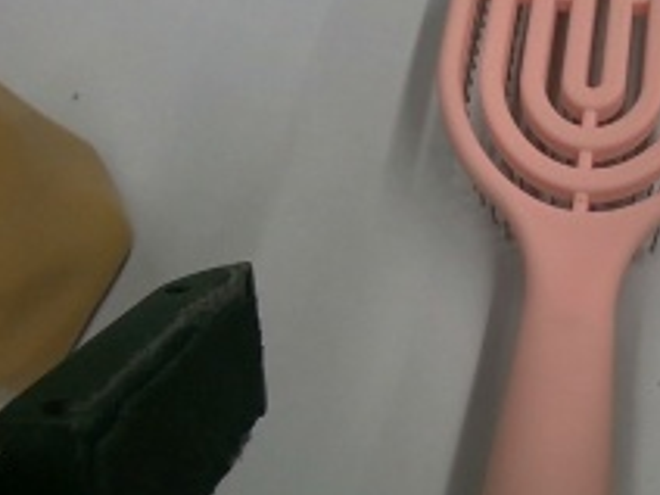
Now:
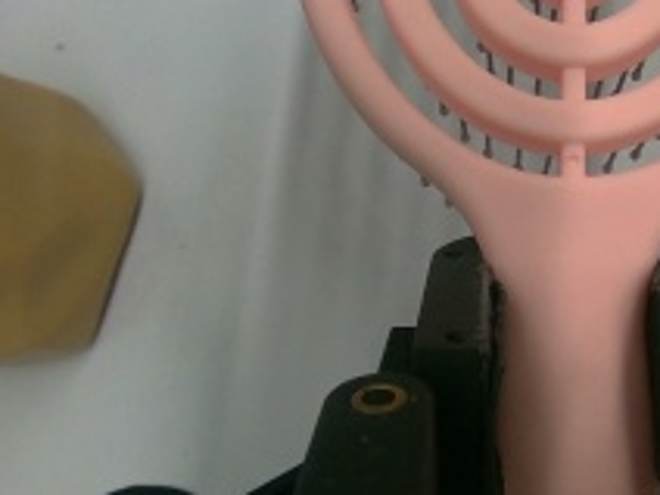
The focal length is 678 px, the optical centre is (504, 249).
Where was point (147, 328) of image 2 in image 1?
hidden
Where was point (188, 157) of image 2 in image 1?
[185, 215]
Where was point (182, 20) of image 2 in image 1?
[203, 90]
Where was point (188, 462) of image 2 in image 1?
out of view
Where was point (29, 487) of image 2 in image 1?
out of view
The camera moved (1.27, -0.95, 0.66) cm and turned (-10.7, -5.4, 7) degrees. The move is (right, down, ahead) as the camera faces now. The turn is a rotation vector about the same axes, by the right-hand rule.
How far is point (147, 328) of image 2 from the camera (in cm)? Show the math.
Same point in image 1: hidden, so can't triangulate
Estimated depth: about 17.1 cm
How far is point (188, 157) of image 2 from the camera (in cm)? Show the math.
Same point in image 1: (185, 215)
Lens distortion: small
Corrected for the turn = (185, 215) rotated by (10.7, 5.4, -7) degrees = (245, 125)
Disparity in x = 245 - 188 = 57 px
Pixels from centre = 245 - 504 = -259 px
Depth = (focal length * move right - pixels from centre * move ahead) / disparity = (678 * 1.27 - (-259) * 0.66) / 57 = (861.06 - (-170.94)) / 57 = 1032 / 57 = 18.1 cm
